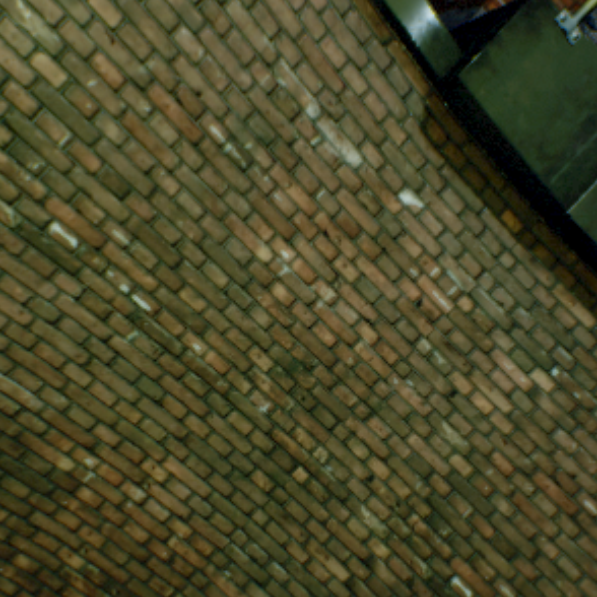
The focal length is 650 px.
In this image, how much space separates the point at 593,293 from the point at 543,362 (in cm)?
53

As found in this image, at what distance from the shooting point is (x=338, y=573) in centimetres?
392

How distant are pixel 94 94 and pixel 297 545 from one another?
276 centimetres

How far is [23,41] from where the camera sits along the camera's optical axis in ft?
9.74

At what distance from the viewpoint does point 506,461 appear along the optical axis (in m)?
3.91

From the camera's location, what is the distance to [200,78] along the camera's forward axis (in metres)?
3.36

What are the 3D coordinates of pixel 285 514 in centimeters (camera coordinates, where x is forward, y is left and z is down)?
(394, 8, 136)

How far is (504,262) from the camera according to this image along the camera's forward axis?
3.98 metres

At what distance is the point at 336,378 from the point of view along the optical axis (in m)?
3.92

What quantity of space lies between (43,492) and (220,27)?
2679 millimetres

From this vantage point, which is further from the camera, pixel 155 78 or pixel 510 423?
pixel 510 423

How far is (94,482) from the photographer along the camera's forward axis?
3.77m

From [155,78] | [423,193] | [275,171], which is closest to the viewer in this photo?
[155,78]

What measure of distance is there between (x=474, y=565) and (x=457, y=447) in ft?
2.41

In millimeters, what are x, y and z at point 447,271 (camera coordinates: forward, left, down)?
(3943, -912, -149)

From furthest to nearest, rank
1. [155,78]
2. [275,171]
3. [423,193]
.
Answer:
[423,193] > [275,171] > [155,78]

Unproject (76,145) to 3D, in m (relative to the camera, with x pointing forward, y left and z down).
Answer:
(3.23, 1.05, -0.71)

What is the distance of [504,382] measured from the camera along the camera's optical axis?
13.0 ft

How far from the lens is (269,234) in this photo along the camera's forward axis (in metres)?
3.71

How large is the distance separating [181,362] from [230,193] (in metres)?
0.99

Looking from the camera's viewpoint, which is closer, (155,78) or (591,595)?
(155,78)

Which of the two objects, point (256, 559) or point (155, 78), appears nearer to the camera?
point (155, 78)

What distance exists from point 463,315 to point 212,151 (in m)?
1.77
